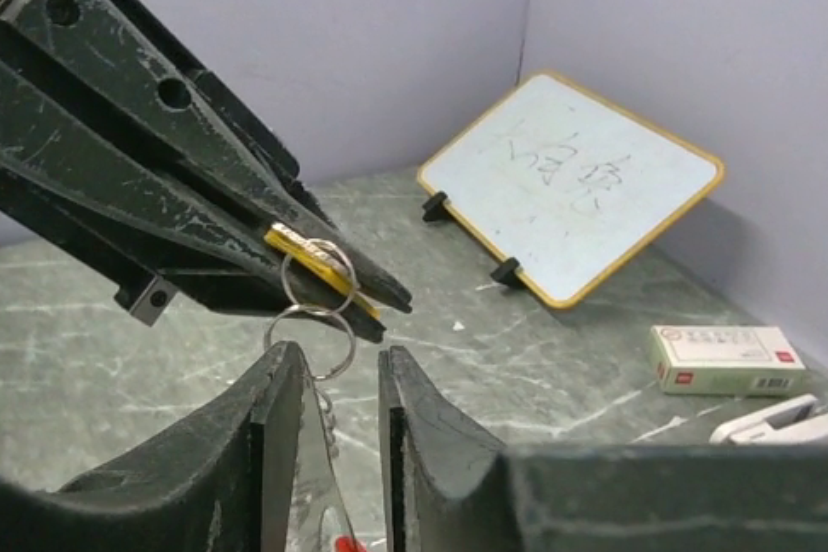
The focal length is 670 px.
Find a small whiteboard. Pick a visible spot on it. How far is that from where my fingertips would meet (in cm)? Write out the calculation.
Where the fingertips would meet: at (351, 350), depth ≈ 14.9 cm
Small whiteboard: at (563, 181), depth ≈ 71.7 cm
Ahead = object depth - fingertip depth = 71.7 - 14.9 = 56.8 cm
Right of the fingertips ≈ 21.5 cm
Down from the fingertips ≈ -11.7 cm
Straight-line distance = √(ahead² + right² + down²) = √(56.8² + 21.5² + (-11.7)²) = 61.8 cm
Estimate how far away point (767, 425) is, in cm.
51.3
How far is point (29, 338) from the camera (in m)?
0.630
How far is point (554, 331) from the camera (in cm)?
64.4
